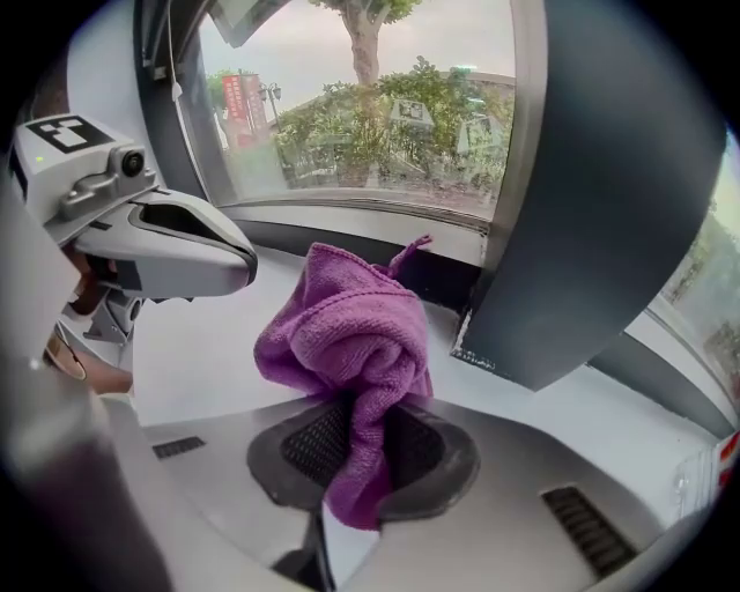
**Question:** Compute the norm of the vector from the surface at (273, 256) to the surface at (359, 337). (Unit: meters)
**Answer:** 0.240 m

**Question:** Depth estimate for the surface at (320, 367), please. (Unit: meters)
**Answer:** 0.082 m

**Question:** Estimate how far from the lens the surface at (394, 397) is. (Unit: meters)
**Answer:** 0.078 m

